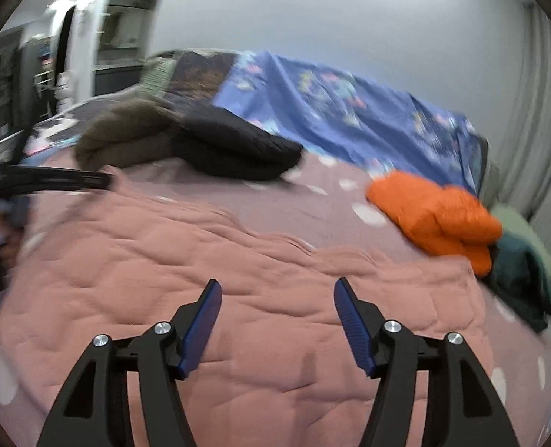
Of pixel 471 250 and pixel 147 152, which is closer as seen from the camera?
pixel 471 250

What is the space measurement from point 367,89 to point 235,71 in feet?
2.281

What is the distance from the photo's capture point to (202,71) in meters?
1.068

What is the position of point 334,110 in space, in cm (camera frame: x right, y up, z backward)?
(28.0, 54.2, -96.9)

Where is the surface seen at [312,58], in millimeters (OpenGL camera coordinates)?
(205, 925, -1019)

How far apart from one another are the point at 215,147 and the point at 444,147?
3.615 ft

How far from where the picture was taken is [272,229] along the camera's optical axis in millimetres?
330

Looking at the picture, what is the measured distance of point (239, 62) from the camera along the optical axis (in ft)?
3.335

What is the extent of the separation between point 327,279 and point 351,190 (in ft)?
1.654

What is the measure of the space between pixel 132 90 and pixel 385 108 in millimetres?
1546

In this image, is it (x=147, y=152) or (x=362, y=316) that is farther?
(x=147, y=152)

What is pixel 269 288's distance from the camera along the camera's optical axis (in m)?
0.180

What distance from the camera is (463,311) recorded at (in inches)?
7.31

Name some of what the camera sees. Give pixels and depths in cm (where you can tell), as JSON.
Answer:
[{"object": "dark green garment", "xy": [522, 275]}, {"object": "pink quilted fleece garment", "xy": [245, 280], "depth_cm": 17.9}]

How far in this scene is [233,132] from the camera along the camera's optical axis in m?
0.380

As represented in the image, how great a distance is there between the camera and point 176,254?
0.580 feet

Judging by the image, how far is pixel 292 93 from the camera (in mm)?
982

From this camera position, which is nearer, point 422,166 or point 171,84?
point 422,166
